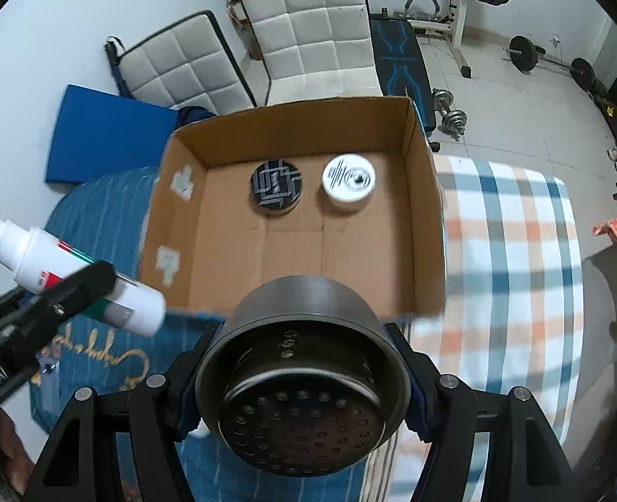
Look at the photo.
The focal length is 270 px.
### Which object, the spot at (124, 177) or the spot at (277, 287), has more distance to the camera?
the spot at (124, 177)

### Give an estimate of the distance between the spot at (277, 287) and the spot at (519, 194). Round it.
0.41 m

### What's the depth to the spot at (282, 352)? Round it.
0.07 m

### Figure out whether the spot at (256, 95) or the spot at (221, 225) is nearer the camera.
the spot at (221, 225)

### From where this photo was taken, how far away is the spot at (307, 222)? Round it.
0.37 m

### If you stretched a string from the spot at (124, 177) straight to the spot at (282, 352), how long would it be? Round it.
0.57 m

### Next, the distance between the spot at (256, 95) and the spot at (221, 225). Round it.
0.75 m

